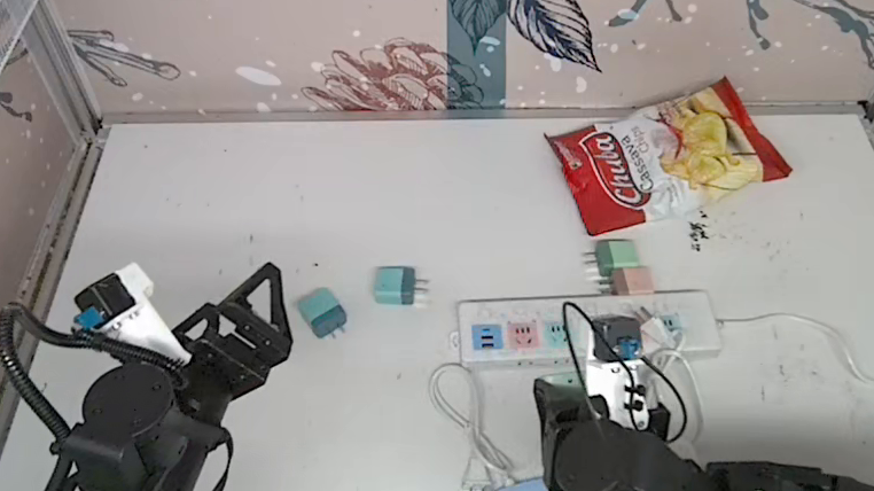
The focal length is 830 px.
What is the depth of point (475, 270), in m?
1.062
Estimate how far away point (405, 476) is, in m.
0.898
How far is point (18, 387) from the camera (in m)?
0.508
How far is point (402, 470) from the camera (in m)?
0.906
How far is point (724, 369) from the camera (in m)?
0.977
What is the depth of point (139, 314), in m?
0.649
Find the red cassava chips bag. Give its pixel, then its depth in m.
(673, 156), 1.105 m
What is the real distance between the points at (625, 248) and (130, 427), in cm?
70.0
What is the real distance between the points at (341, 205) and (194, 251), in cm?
19.9
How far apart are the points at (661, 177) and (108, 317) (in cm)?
72.8
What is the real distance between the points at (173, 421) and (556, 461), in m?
0.258
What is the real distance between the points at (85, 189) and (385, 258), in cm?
44.4
